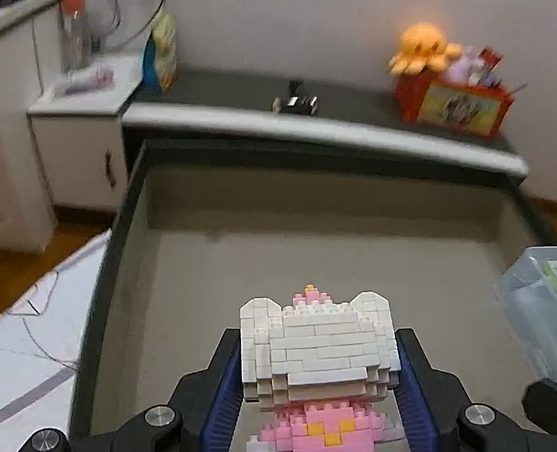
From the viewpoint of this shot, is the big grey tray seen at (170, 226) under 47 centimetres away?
Yes.
